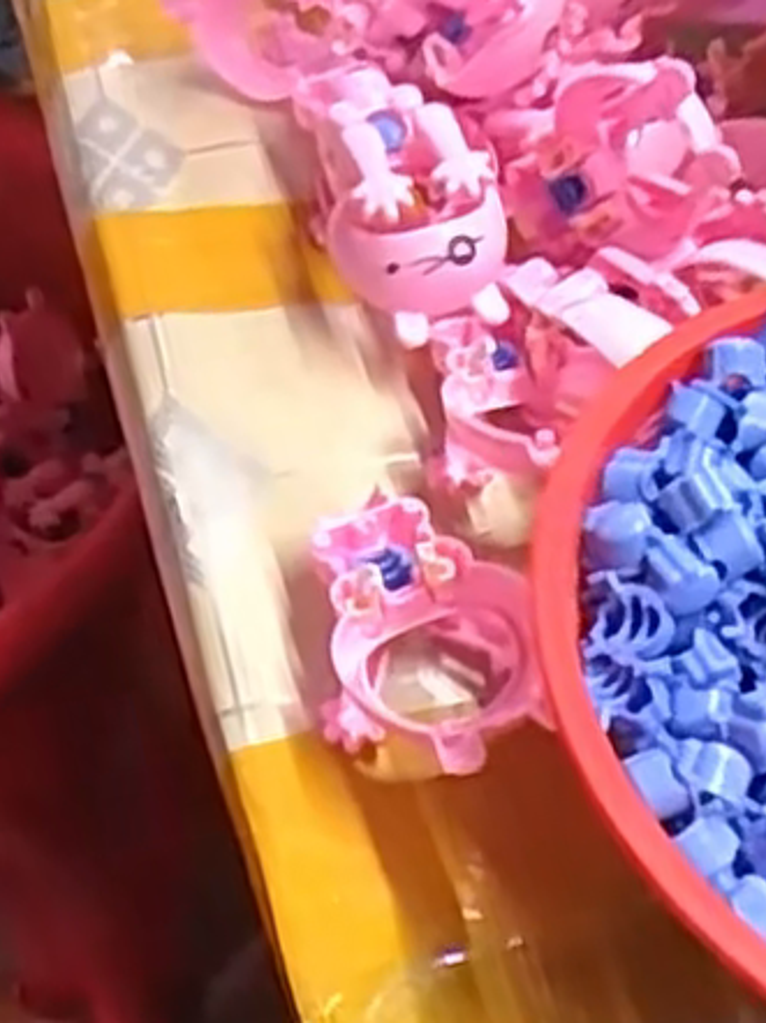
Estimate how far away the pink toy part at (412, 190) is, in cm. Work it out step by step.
Edge pixels: (383, 76), (407, 346)
Real span ≈ 9.4 cm
Span in the image = sqrt((407 - 383)^2 + (346 - 76)^2) = 271 px
Focal length ≈ 1440 px
Distance from the camera = focal length * real span / span in the image = 1440 * 9.4 / 271 = 49.9 cm
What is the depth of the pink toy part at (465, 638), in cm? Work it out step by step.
Edge pixels: (425, 504), (425, 748)
Real span ≈ 7.0 cm
Span in the image = 748 - 504 = 244 px
Distance from the camera = focal length * real span / span in the image = 1440 * 7.0 / 244 = 41.3 cm
